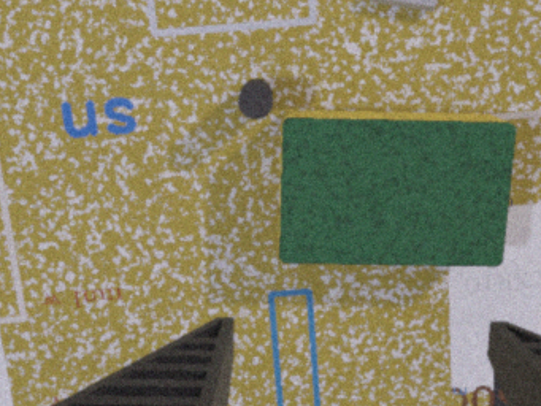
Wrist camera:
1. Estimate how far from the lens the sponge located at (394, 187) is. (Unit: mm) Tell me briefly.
About 308 mm from the camera.
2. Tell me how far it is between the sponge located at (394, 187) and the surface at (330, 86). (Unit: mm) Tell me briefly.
Best guess: 61 mm.
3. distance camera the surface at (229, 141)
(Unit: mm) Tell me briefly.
Depth: 335 mm.
